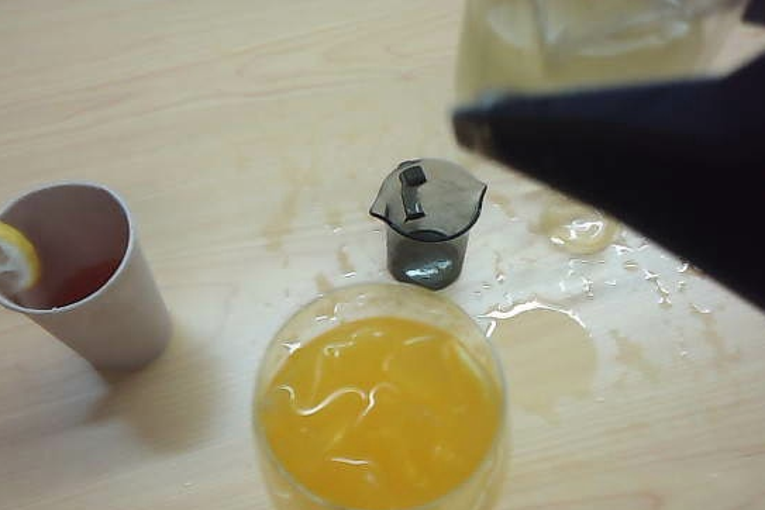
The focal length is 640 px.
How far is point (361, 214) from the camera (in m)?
0.432
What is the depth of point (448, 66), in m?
0.495
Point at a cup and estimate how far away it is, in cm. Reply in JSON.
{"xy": [95, 297], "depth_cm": 29.5}
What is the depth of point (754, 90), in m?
0.110
